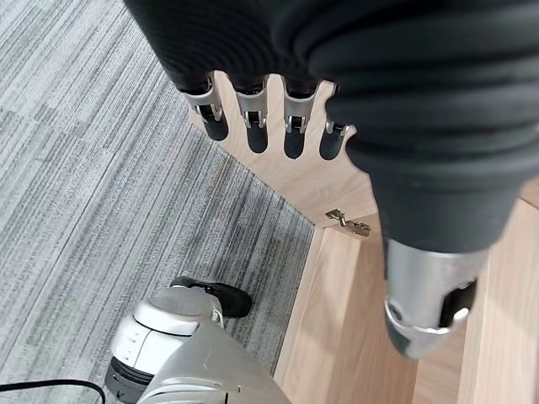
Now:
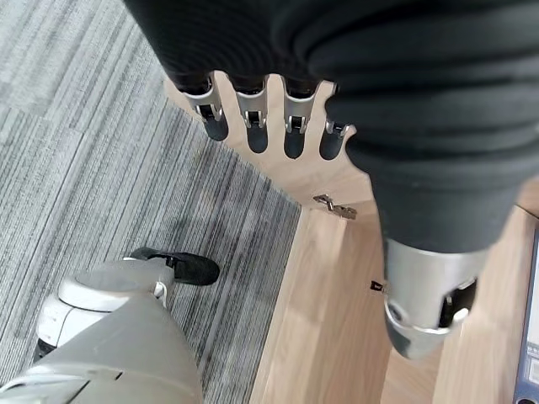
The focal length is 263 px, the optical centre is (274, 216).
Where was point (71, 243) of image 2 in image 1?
[93, 252]
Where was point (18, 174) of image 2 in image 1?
[52, 187]
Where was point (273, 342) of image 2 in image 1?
[284, 368]
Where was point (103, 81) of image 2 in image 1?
[136, 109]
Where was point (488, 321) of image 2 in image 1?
[513, 328]
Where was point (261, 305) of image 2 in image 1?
[272, 328]
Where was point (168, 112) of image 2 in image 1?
[191, 136]
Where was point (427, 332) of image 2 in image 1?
on the gripper
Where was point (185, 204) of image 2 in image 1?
[201, 220]
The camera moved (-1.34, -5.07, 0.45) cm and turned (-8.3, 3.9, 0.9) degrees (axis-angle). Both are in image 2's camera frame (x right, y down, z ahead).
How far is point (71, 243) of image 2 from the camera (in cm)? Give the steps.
Same point in image 1: (93, 252)
Lens distortion: small
With the camera's turn undone = (93, 252) rotated by (8.3, -3.9, -0.9) degrees = (68, 218)
Shift in y = 218 − 243 = -25 px
Pixels from centre = 218 − 216 = 2 px
Depth = (focal length × move down − pixels from centre × move ahead) / shift = (263 × (-5.07) − 2 × 0.45) / (-25) = (-1333.41 − 0.9) / (-25) = -1334.31 / (-25) = 53.4 cm
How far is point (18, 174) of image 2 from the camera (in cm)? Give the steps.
Same point in image 1: (52, 187)
Lens distortion: small
With the camera's turn undone = (52, 187) rotated by (8.3, -3.9, -0.9) degrees = (12, 148)
Shift in y = 148 − 174 = -26 px
Pixels from centre = 148 − 216 = -68 px
Depth = (focal length × move down − pixels from centre × move ahead) / shift = (263 × (-5.07) − (-68) × 0.45) / (-26) = (-1333.41 − (-30.6)) / (-26) = -1302.81 / (-26) = 50.1 cm
